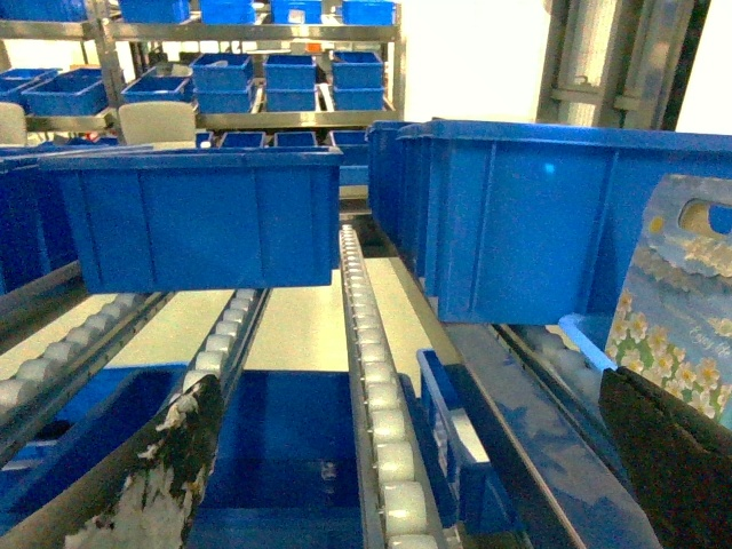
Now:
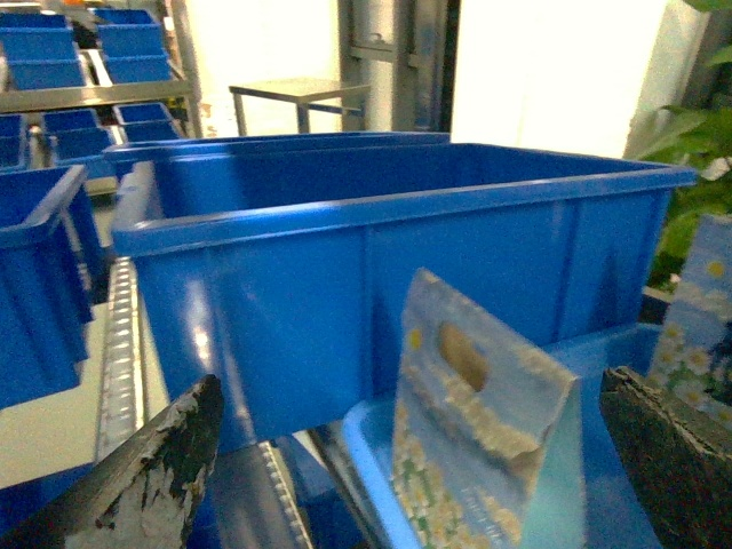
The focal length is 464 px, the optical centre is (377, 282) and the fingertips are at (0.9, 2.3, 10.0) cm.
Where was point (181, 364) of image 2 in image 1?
[448, 233]
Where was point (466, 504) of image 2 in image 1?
[692, 342]
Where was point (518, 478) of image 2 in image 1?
out of view
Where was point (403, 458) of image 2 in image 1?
[619, 340]
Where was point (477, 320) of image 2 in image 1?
[728, 188]
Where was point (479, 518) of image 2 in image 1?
[708, 345]
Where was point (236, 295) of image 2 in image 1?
[503, 186]
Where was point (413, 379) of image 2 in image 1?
[647, 262]
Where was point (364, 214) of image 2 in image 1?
[615, 139]
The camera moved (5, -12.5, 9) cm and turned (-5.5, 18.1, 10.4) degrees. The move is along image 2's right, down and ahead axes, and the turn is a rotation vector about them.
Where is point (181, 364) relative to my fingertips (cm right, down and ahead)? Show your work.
Match in image 1: (448, 233)
Lens distortion: small
Corrected for the turn = (448, 233) rotated by (5.5, -18.1, -10.4) degrees = (286, 188)
Parallax in y = 188 - 364 = -176 px
Pixels from centre = 188 - 282 = -94 px
Depth = (focal length * move down - pixels from centre * move ahead) / parallax = (464 * (-12.5) - (-94) * 9) / (-176) = (-5800 - (-846)) / (-176) = -4954 / (-176) = 28.1 cm
Right of the camera = (x - centre x) * depth / focal length = (181 - 377) * 28.1 / 464 = -11.9 cm
Down from the camera = (y - centre y) * depth / focal length = (364 - 282) * 28.1 / 464 = 5.0 cm
Offset = (right, down, depth) - fingertips = (-11.9, 5.0, 28.1) - (0.9, 2.3, 10.0) = (-12.8, 2.7, 18.1) cm
Is that point where the fingertips would close? no
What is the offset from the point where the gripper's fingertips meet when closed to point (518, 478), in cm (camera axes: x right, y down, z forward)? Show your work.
Match in image 1: out of view, so can't triangulate
Depth by eye ≈ 17.8 cm
Right of the camera = (x - centre x) * depth / focal length = (518 - 377) * 17.8 / 464 = 5.4 cm
Down from the camera = (y - centre y) * depth / focal length = (478 - 282) * 17.8 / 464 = 7.5 cm
Offset = (right, down, depth) - fingertips = (5.4, 7.5, 17.8) - (0.9, 2.3, 10.0) = (4.5, 5.2, 7.8) cm
Is that point where the fingertips would close? no
